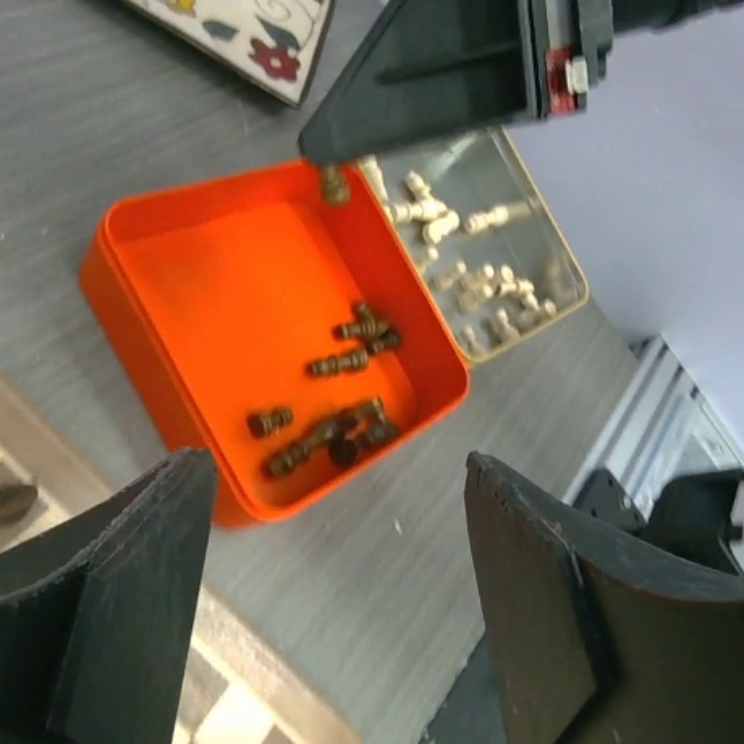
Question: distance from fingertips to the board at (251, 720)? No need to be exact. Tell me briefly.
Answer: 22 cm in a straight line.

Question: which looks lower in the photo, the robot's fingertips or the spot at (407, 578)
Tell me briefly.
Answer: In the photo, the spot at (407, 578) appears lower than the robot's fingertips.

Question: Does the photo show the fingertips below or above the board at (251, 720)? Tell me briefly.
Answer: The fingertips appear above the board at (251, 720) in the photo.

